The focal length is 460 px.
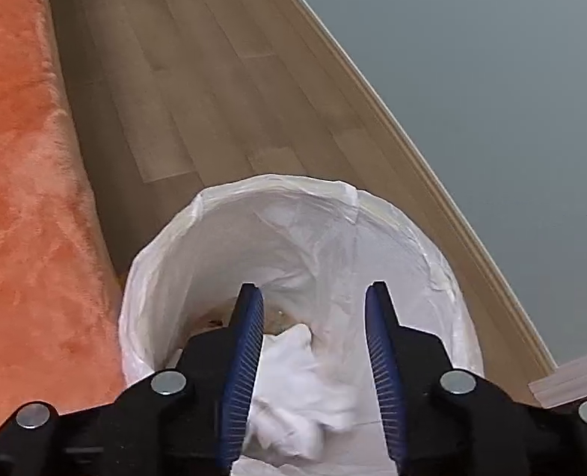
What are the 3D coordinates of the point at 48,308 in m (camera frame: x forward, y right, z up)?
(0.274, -0.162, -0.051)

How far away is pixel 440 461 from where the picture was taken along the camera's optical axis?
0.238ft

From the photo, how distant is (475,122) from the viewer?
0.900 metres

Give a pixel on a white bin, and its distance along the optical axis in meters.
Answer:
[282,187], 0.342 meters

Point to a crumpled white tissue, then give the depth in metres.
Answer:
(304, 393), 0.446 metres

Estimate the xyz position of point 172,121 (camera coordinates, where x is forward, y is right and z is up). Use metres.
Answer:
(0.958, -0.266, 0.249)

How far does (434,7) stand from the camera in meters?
0.871

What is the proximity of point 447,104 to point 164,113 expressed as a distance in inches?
24.62

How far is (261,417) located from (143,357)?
211 millimetres

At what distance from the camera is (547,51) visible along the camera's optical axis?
0.699 m

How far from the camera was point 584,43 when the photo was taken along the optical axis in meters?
0.631

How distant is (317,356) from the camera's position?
49.3cm

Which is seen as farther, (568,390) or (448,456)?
(568,390)

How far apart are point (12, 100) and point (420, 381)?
390mm

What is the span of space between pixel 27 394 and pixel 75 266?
98mm

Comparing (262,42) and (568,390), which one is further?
(262,42)

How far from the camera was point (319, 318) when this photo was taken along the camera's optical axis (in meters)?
0.474

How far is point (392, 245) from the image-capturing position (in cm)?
37.2

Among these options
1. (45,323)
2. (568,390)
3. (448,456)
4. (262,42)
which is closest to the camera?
(448,456)
